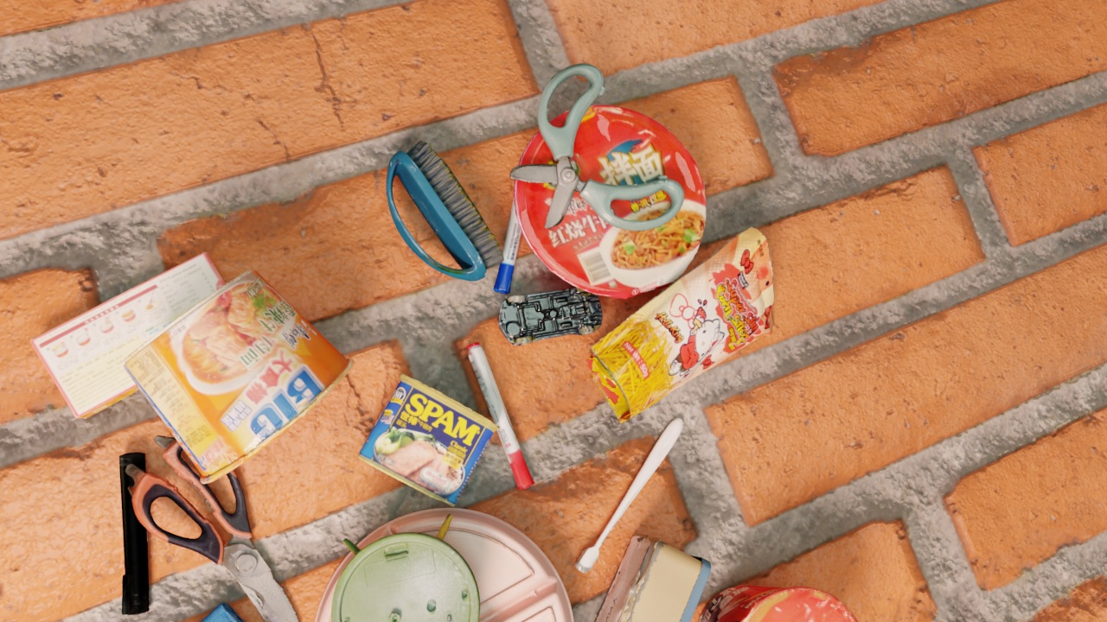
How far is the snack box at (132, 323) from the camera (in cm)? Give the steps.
Edges: (48, 373), (224, 281)
True span across the view ≈ 17.1 cm
Apparent span = √((224 - 48)² + (373 - 281)²) = 199 px
Focal length ≈ 790 px
Depth = focal length × true span / apparent span = 790 × 17.1 / 199 = 67.9 cm
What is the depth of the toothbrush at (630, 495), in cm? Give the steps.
Edges: (682, 419), (579, 571)
True span across the view ≈ 17.9 cm
Apparent span = √((682 - 579)² + (571 - 419)²) = 184 px
Depth = focal length × true span / apparent span = 790 × 17.9 / 184 = 76.9 cm
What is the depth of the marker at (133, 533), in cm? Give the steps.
Edges: (133, 452), (136, 613)
True span across the view ≈ 13.5 cm
Apparent span = √((136 - 133)² + (613 - 452)²) = 161 px
Depth = focal length × true span / apparent span = 790 × 13.5 / 161 = 66.2 cm
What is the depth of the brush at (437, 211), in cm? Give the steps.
Edges: (394, 154), (477, 280)
True span across the view ≈ 14.3 cm
Apparent span = √((477 - 394)² + (280 - 154)²) = 151 px
Depth = focal length × true span / apparent span = 790 × 14.3 / 151 = 74.8 cm
